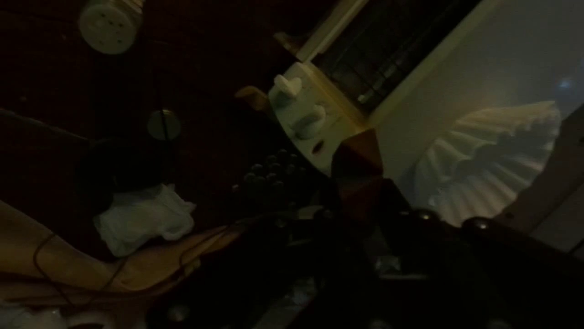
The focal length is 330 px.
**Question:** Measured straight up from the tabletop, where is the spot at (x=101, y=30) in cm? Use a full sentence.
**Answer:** The spot at (x=101, y=30) is 10.1cm above the tabletop.

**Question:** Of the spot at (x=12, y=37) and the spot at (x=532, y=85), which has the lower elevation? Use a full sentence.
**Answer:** Of the spot at (x=12, y=37) and the spot at (x=532, y=85), the spot at (x=12, y=37) is lower.

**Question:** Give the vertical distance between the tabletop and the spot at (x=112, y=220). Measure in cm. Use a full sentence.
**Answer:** Measured up from the tabletop, the spot at (x=112, y=220) is at 1.7cm.

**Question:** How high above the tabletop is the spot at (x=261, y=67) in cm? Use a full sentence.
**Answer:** The spot at (x=261, y=67) is 0.0cm above the tabletop.

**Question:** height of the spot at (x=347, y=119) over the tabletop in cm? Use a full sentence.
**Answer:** Relative to the tabletop, the height of the spot at (x=347, y=119) is 17.3cm.

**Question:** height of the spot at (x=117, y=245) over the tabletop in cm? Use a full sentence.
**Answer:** The spot at (x=117, y=245) is 2.2cm above the tabletop.

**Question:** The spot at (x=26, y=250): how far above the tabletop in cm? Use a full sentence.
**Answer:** Relative to the tabletop, the height of the spot at (x=26, y=250) is 1.5cm.

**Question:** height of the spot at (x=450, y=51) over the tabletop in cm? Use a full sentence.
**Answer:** The spot at (x=450, y=51) is 19.7cm above the tabletop.

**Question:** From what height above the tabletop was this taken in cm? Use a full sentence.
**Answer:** The camera is 41.9cm above the tabletop.

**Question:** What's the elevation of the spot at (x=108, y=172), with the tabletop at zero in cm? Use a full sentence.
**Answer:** Measured up from the tabletop, the spot at (x=108, y=172) is at 1.6cm.

